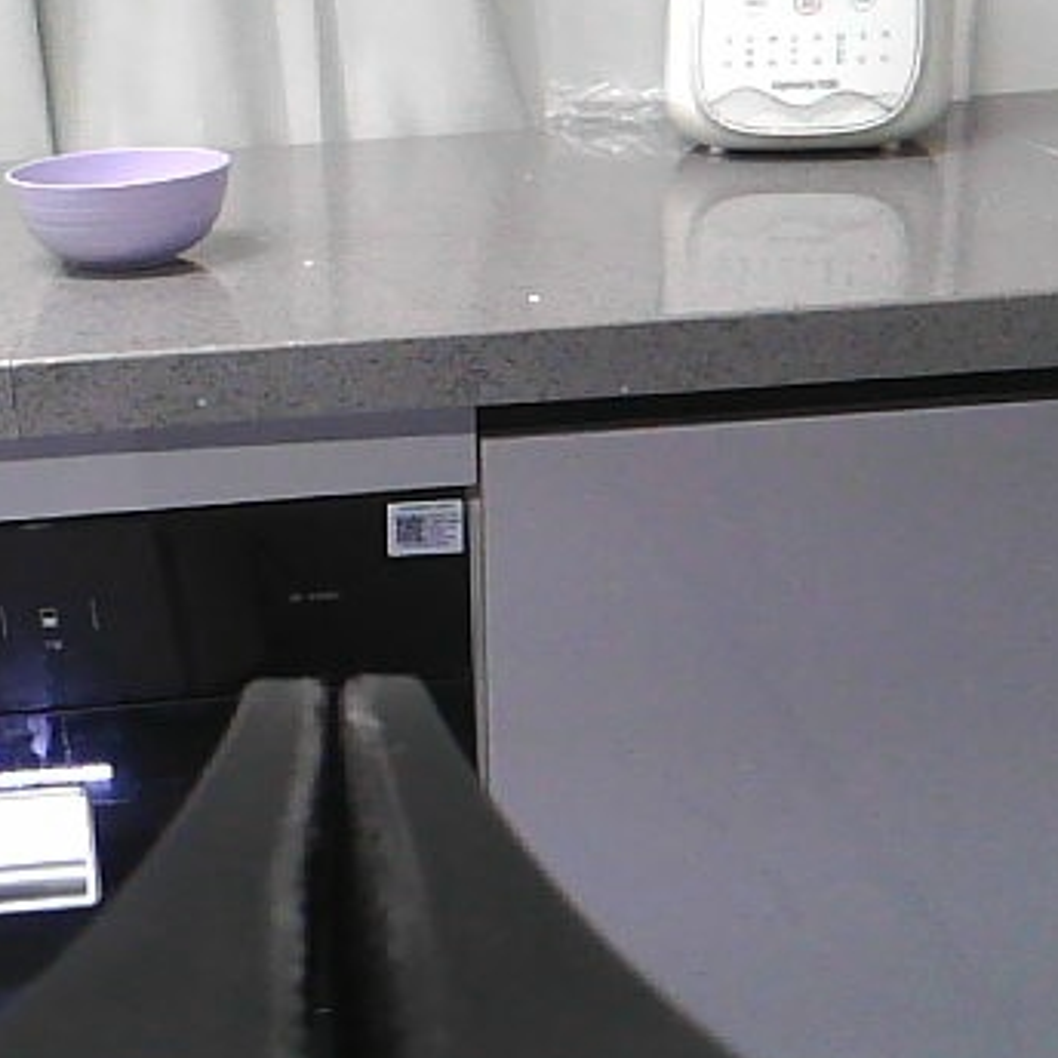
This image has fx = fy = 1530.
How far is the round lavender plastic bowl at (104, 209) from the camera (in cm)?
87.4
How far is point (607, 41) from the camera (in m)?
1.349
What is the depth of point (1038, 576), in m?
0.811
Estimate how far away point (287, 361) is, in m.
0.740
